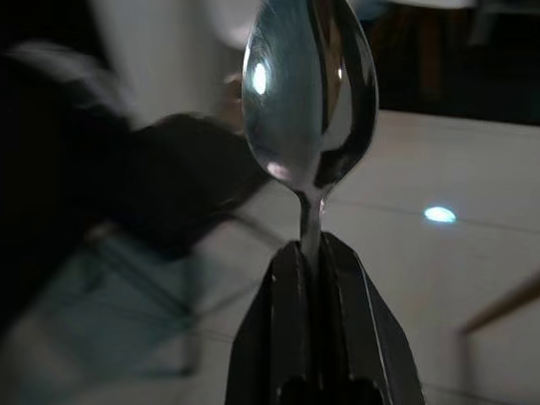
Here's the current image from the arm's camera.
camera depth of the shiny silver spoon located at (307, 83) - 4.4 inches
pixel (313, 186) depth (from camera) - 4.5 inches
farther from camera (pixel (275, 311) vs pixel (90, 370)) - pixel (90, 370)
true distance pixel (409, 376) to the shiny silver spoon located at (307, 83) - 3.0 inches
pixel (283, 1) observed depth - 4.5 inches
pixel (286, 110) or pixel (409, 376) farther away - pixel (286, 110)
